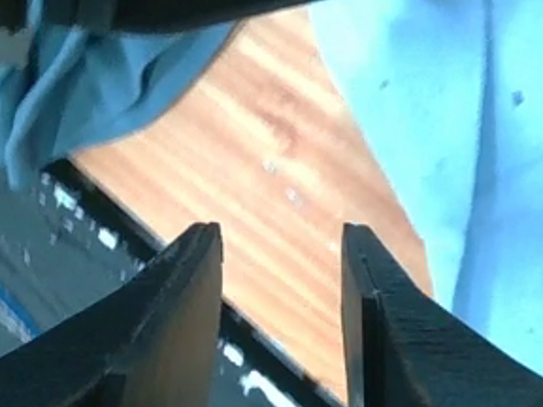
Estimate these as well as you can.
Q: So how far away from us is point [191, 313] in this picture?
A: About 11.9 cm
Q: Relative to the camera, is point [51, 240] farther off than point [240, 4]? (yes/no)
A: Yes
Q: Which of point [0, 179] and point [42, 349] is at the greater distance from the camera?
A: Point [0, 179]
